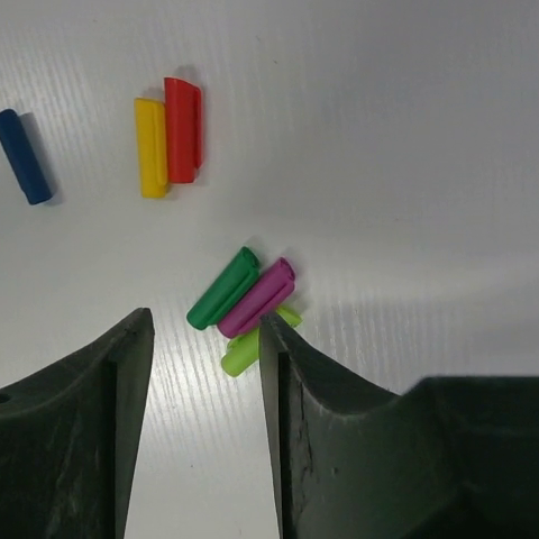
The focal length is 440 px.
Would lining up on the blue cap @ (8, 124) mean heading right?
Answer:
no
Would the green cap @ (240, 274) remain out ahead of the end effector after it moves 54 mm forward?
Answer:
no
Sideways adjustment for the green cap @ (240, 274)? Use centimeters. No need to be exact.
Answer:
1 to the right
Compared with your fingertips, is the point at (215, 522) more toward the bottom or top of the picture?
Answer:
bottom
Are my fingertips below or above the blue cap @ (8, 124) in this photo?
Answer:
below
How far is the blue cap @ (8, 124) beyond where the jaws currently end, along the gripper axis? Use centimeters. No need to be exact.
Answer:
9
